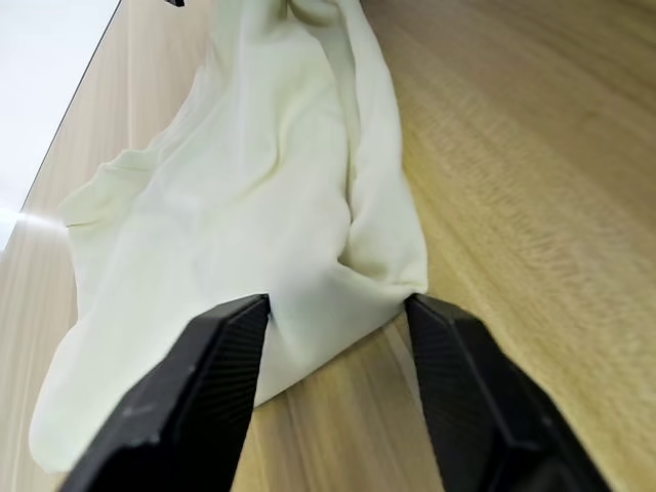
> Given point column 326, row 104 and point column 7, row 373, return the one farther from the camera.
A: point column 7, row 373 B: point column 326, row 104
A
> camera to point column 450, row 313 distance pls
A: 2in B: 3in
B
> Give me the range from the camera to point column 412, row 321.
A: 1in B: 6in C: 3in D: 2in
C
